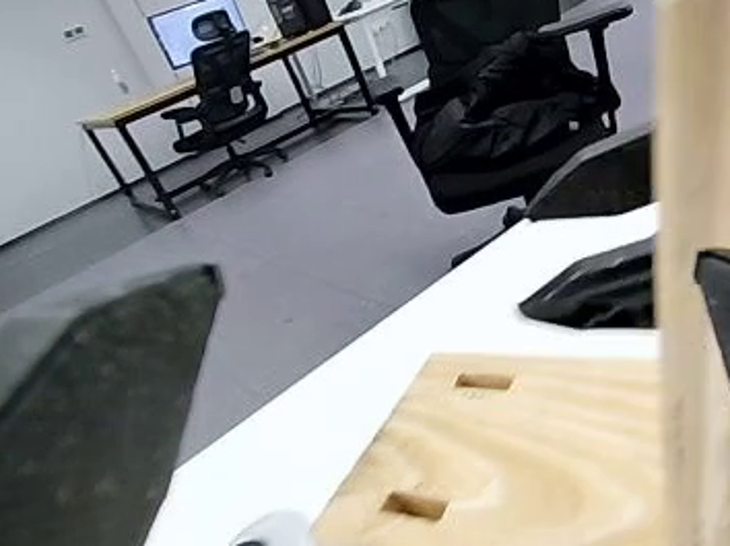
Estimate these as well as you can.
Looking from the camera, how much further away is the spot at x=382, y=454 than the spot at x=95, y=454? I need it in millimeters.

277

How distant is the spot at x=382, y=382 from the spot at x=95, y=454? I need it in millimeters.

374

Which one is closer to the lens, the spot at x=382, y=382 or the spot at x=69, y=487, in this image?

spot at x=69, y=487

